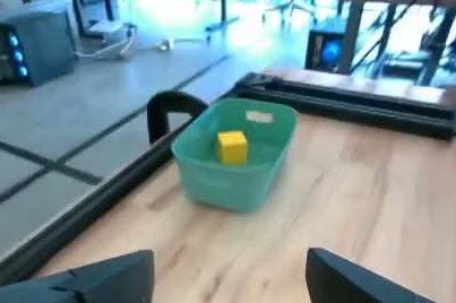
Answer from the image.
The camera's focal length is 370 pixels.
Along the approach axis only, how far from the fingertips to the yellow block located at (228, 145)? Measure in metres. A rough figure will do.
Around 0.33 metres forward.

